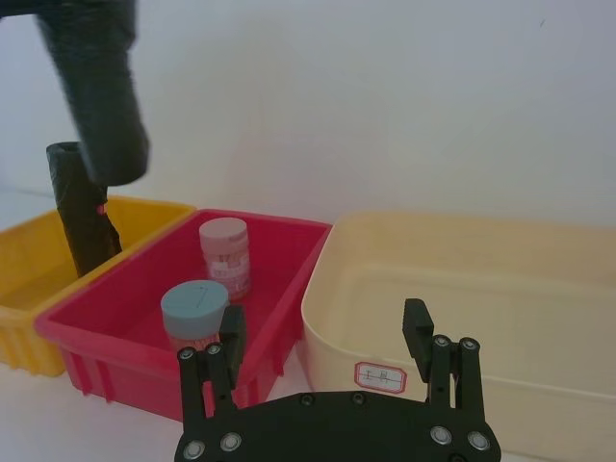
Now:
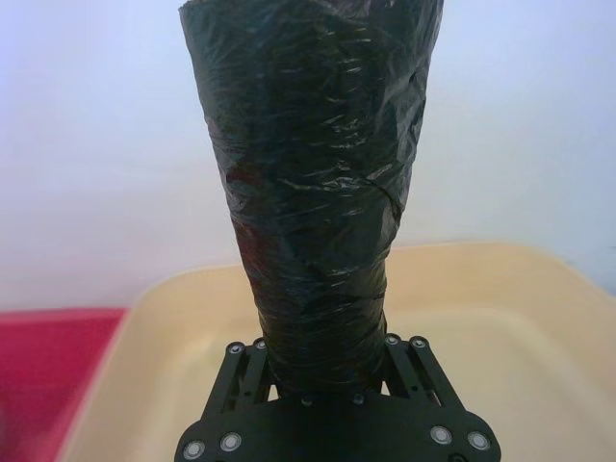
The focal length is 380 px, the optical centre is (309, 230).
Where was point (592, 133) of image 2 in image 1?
out of view
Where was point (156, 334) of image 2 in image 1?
[345, 248]
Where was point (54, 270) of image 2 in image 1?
[275, 200]
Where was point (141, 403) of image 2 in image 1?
[333, 286]
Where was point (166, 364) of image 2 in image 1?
[346, 272]
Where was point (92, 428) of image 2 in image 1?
[321, 276]
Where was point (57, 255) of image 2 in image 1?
[280, 189]
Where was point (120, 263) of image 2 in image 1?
[320, 202]
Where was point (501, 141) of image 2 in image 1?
out of view
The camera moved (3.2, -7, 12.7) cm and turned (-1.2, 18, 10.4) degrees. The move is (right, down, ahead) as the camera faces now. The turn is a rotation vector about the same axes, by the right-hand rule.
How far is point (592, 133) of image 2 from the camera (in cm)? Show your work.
Match in image 1: out of view, so can't triangulate
Depth ≈ 33.4 cm
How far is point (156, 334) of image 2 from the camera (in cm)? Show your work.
Match in image 1: (345, 248)
Lens distortion: small
Corrected for the turn = (345, 248) rotated by (1.2, -18, -10.4) degrees = (227, 244)
Parallax in y = 244 - 334 = -90 px
Pixels from centre = 244 - 230 = 14 px
Depth = (focal length · move down - pixels from centre · move ahead) / parallax = (380 · (-7) - 14 · 12.7) / (-90) = (-2660 - 177.8) / (-90) = -2837.8 / (-90) = 31.5 cm
